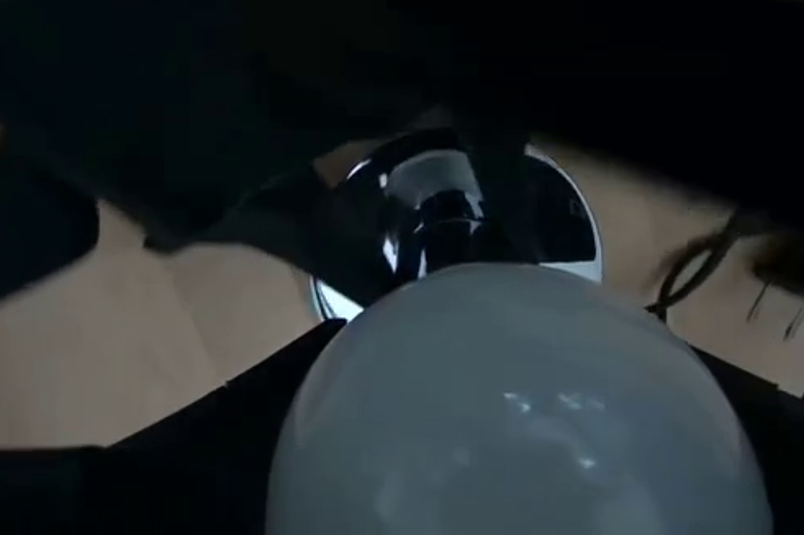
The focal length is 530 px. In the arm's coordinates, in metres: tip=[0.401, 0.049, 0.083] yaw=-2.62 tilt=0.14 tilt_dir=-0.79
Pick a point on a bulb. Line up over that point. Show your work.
Bulb: pixel (516, 413)
Where the gripper would land: (480, 333)
Error right in the picture ≈ 0.001 m
Error up in the picture ≈ 0.012 m, ignoring height (the point only appears below the landing spot because of the viewpoint)
Picture right, in the arm's axes = (cos(yaw), sin(yaw)) = (cos(-2.62), sin(-2.62)) = (-0.867, -0.498)
Picture up, in the arm's axes = (-sin(yaw), cos(yaw)) = (0.498, -0.867)
Move = error right · picture right + error up · picture up = 0.001 · (-0.867, -0.498) + 0.012 · (0.498, -0.867) = (0.005, -0.011) m
Goal = tip + move = (0.401, 0.049) + (0.005, -0.011) = (0.406, 0.038) m
Length of the move = √(0.005² + (-0.011)²) = 0.012 m
Lined up to begin with (within 0.02 m)? 0.012 < 0.02, so yes
